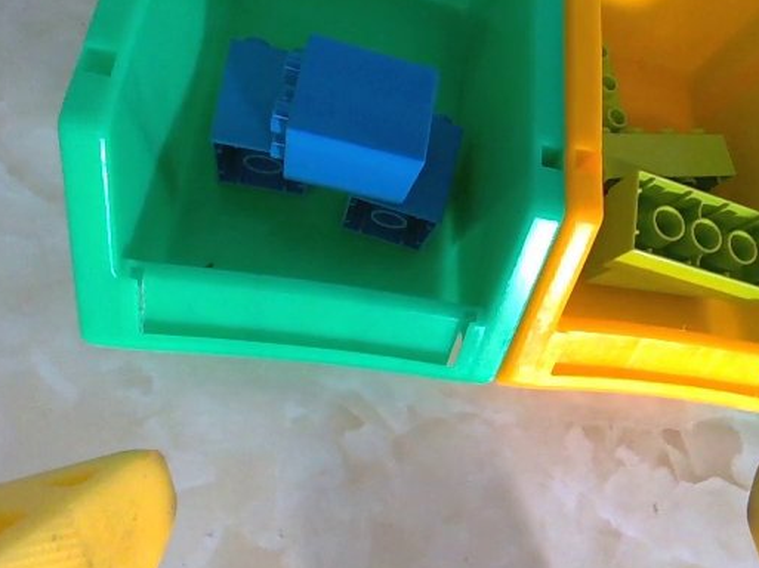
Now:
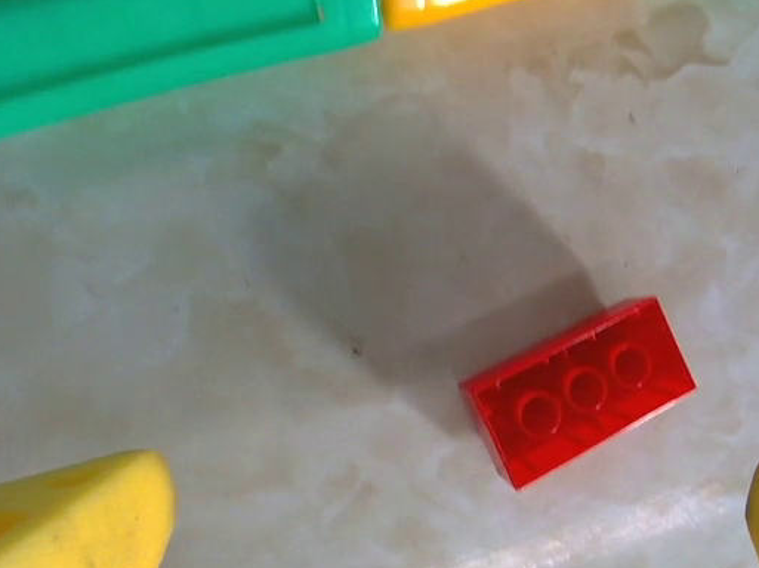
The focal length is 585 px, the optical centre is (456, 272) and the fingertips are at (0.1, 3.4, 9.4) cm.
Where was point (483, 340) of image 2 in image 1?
out of view
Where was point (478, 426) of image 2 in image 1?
out of view
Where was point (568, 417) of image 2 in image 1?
out of view
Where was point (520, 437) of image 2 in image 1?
out of view
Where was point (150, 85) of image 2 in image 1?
[295, 358]
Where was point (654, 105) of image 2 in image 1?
[677, 503]
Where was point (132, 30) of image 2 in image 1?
[307, 321]
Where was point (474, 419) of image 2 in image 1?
out of view
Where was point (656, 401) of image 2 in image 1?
out of view
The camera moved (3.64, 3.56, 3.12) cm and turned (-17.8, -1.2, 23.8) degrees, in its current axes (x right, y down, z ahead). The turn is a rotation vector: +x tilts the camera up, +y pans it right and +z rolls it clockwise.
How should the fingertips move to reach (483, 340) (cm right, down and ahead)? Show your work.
In image 1: out of view, so can't triangulate
Estimated depth: about 18.6 cm
Right of the camera = (x - centre x) * depth / focal length = (483 - 456) * 18.6 / 585 = 0.9 cm
Down from the camera = (y - centre y) * depth / focal length = (340 - 272) * 18.6 / 585 = 2.2 cm
Offset = (right, down, depth) - fingertips = (0.9, 2.2, 18.6) - (0.1, 3.4, 9.4) = (0.8, -1.2, 9.2) cm
Would closing now pinch that exact spot? no
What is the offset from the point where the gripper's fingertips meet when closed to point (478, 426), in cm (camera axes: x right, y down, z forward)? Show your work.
In image 1: out of view, so can't triangulate
Estimated depth: about 17.6 cm
Right of the camera = (x - centre x) * depth / focal length = (478 - 456) * 17.6 / 585 = 0.7 cm
Down from the camera = (y - centre y) * depth / focal length = (426 - 272) * 17.6 / 585 = 4.6 cm
Offset = (right, down, depth) - fingertips = (0.7, 4.6, 17.6) - (0.1, 3.4, 9.4) = (0.6, 1.2, 8.2) cm
Would closing now pinch that exact spot? no
